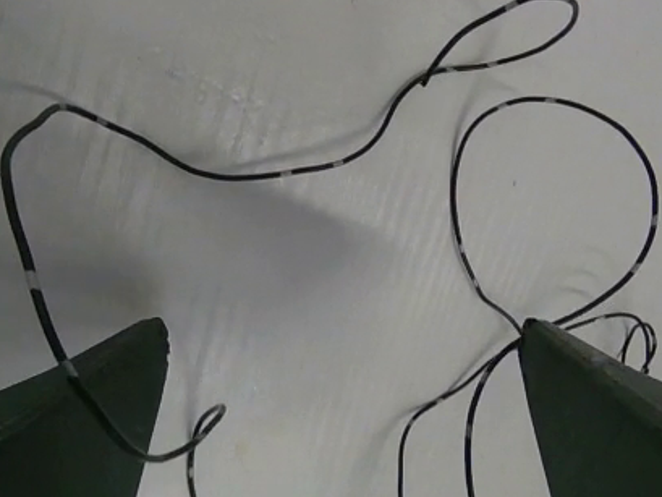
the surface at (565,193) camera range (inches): 8.3
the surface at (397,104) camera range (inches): 6.7
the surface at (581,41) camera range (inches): 7.7
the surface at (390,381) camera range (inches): 7.7
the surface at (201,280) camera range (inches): 6.2
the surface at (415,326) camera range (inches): 7.7
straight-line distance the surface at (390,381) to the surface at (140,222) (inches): 3.6
